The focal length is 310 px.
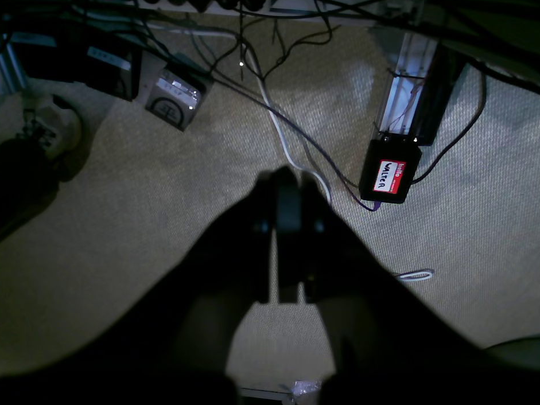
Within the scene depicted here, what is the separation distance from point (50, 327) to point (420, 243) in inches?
59.82

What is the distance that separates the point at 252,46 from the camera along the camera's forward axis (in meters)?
0.64

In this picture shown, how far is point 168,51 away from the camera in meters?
0.67

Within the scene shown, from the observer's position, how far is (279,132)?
0.73 meters

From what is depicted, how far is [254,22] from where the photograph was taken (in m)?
0.62

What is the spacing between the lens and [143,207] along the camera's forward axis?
915 mm

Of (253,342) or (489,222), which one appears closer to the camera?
(489,222)

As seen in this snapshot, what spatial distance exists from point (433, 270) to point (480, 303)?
225 mm

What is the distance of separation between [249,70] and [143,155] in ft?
1.18

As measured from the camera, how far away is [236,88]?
2.265ft

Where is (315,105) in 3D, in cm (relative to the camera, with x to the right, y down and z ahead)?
(10.3, -21.5, 69.2)

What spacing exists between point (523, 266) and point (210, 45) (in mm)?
1016

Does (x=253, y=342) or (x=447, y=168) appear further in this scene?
(x=253, y=342)

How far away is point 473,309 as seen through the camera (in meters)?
0.99

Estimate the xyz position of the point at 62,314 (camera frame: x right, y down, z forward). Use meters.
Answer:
(-0.843, 0.457, 1.290)

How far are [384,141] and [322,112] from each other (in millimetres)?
162

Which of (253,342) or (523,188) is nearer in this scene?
(523,188)

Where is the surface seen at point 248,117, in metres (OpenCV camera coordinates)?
(-0.049, -0.196, 0.724)

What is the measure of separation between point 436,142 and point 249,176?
45.4 cm

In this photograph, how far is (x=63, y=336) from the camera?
1.39 m

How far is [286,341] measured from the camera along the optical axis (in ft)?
3.61
